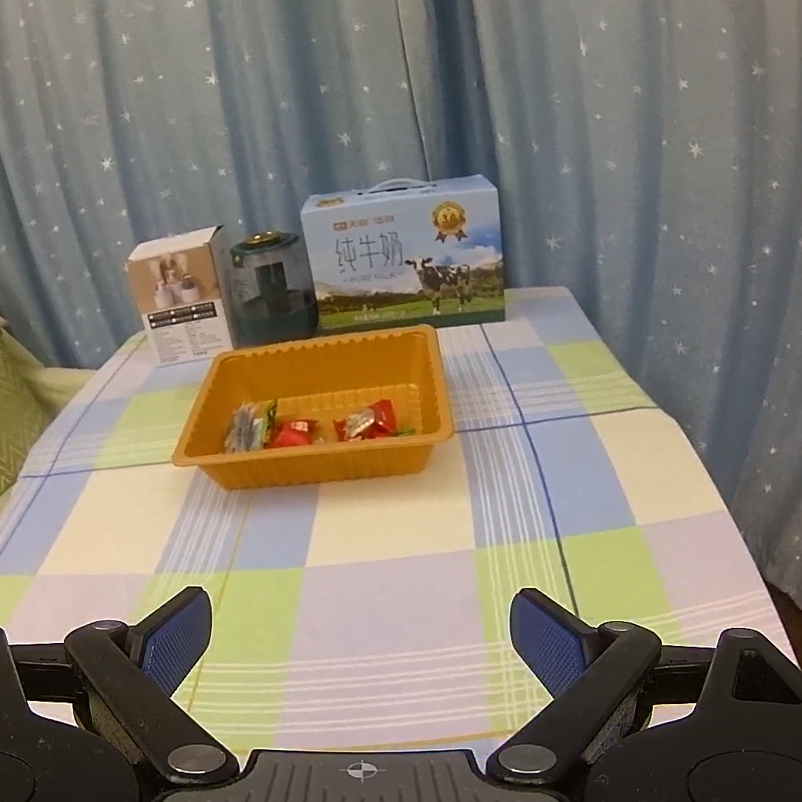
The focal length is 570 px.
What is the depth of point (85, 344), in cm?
144.7
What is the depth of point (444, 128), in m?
0.81
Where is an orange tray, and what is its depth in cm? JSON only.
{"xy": [331, 377], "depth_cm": 69.1}
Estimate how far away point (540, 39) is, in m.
0.69
